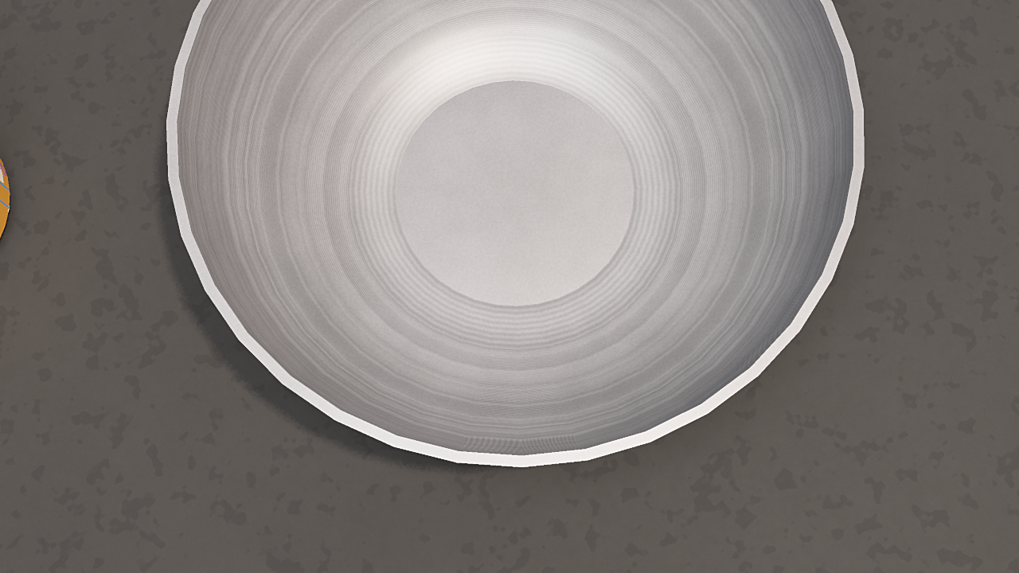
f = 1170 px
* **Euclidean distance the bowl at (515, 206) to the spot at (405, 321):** 5.4 centimetres
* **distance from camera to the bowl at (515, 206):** 39.2 centimetres
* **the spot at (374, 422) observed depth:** 32.0 centimetres
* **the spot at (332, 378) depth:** 34.0 centimetres
